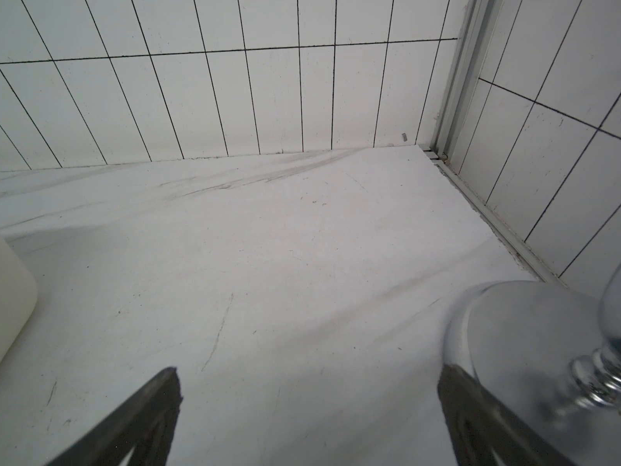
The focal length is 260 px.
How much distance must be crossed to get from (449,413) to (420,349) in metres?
0.112

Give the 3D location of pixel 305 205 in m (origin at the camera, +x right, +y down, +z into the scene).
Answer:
(-0.007, -0.033, 0.336)

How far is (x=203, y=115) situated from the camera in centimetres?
41.5

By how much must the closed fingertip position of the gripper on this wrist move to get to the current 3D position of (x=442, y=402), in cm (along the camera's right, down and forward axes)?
(4.9, 0.7, 0.1)

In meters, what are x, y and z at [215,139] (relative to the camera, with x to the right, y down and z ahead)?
(-0.161, -0.146, 0.438)

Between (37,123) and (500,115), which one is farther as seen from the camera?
(37,123)

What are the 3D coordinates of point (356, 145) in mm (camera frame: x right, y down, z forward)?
(82, -145, 466)

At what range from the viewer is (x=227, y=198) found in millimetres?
351

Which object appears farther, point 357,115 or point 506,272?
point 357,115

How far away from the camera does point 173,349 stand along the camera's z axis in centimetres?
19.6

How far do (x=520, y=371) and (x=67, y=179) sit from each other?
58.4cm

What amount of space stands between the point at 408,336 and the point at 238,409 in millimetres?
131

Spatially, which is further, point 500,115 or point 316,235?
point 500,115

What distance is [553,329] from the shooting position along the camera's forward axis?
0.597ft

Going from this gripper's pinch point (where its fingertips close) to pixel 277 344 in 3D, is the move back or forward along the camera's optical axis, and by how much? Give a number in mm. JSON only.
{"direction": "forward", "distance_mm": 103}

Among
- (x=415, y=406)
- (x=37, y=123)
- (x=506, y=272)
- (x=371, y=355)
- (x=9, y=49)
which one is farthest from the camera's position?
(x=37, y=123)

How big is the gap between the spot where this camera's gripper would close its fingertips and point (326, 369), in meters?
0.098

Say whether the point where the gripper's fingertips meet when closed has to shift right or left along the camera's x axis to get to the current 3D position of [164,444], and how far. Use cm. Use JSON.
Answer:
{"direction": "left", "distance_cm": 4.7}

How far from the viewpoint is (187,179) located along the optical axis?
15.37 inches

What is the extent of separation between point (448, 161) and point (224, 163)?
1.303 feet

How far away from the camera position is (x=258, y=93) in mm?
404

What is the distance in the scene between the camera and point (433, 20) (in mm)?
373

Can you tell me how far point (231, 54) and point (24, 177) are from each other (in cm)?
37.6

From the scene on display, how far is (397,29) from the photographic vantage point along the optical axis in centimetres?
37.5

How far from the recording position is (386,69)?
1.322 feet

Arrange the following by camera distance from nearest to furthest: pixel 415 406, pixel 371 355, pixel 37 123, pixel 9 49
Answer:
pixel 415 406, pixel 371 355, pixel 9 49, pixel 37 123

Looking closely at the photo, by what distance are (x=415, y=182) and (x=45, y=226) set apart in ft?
1.566
